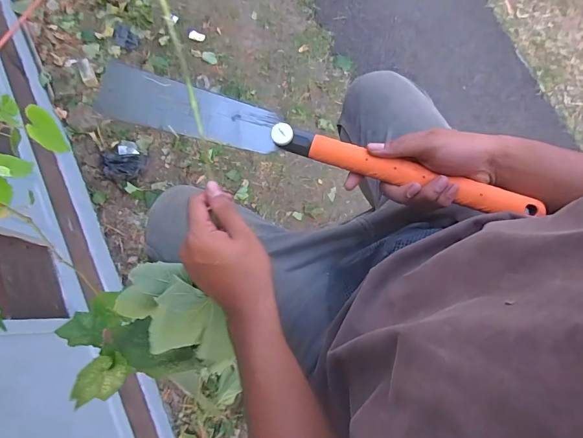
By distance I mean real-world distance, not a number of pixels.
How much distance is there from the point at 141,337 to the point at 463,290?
535 millimetres

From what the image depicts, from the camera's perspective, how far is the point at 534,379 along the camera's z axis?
0.505ft

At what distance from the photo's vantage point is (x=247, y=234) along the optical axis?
38.9 centimetres

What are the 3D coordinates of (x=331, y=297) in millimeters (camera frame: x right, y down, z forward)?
(53, 105, 496)

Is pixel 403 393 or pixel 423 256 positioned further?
pixel 423 256

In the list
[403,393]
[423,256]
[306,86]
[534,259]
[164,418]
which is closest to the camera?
[403,393]

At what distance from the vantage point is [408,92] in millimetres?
597

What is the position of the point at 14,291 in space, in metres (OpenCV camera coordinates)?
(-0.979, 0.258, 1.311)

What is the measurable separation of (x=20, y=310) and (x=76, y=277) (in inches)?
17.58

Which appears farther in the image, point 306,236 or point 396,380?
point 306,236

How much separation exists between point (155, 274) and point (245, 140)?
240 millimetres

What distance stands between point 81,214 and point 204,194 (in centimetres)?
202.9

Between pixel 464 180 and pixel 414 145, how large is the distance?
69 mm

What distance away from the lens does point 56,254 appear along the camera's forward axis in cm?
166.0

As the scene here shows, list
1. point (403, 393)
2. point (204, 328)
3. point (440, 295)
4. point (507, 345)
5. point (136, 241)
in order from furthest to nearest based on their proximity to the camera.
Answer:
point (136, 241), point (204, 328), point (440, 295), point (403, 393), point (507, 345)

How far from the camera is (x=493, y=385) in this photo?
0.16 metres

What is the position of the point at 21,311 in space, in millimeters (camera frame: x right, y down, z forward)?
(-930, 318, 1280)

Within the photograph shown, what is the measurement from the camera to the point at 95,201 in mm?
2330

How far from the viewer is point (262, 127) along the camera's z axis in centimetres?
45.6

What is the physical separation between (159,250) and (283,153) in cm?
196.0

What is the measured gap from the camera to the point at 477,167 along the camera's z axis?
41.3 cm

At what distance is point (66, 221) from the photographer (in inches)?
72.68

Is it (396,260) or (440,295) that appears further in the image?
(396,260)
